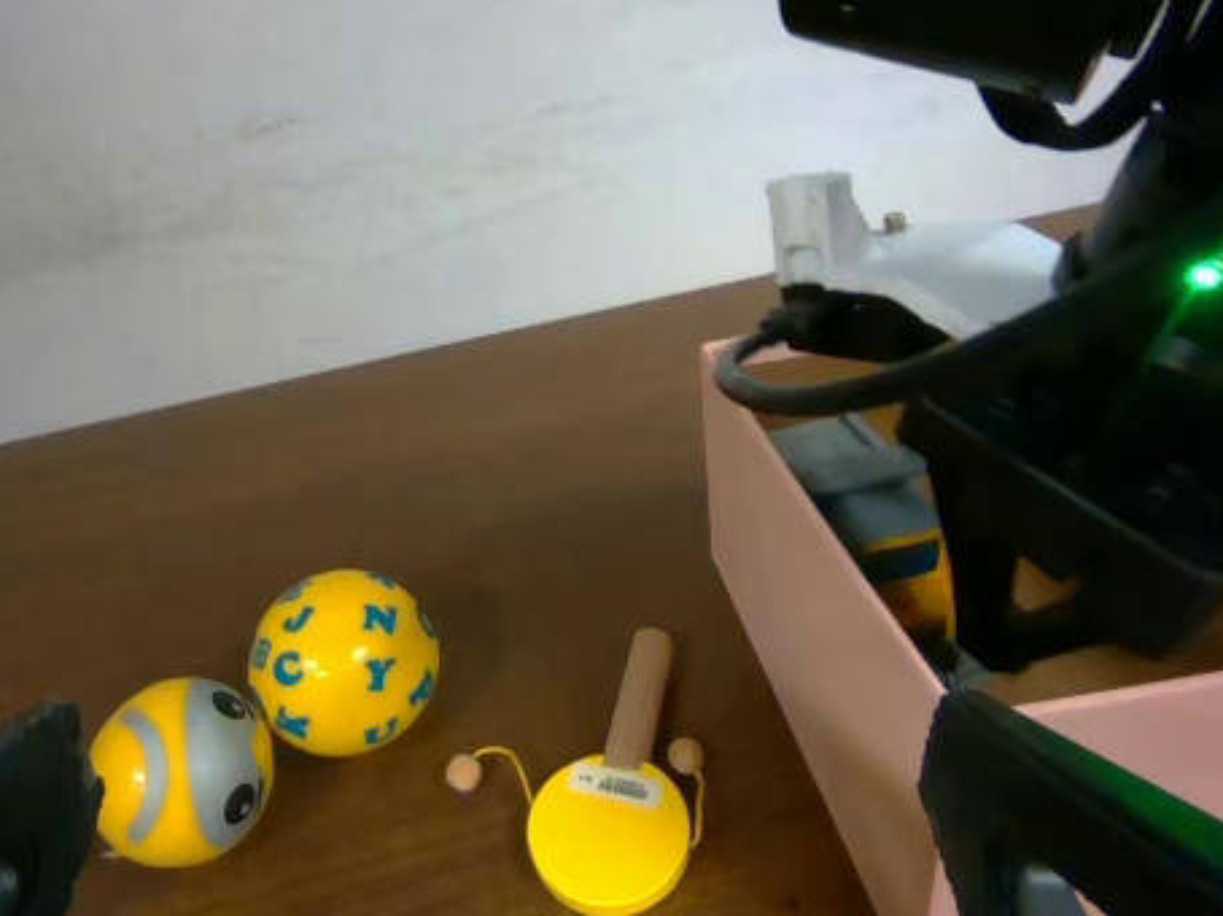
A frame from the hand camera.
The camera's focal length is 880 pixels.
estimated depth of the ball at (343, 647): 281 millimeters.
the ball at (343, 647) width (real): 62 millimeters.
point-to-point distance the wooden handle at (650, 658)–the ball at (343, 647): 109 millimeters.
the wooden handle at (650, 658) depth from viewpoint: 313 millimeters.
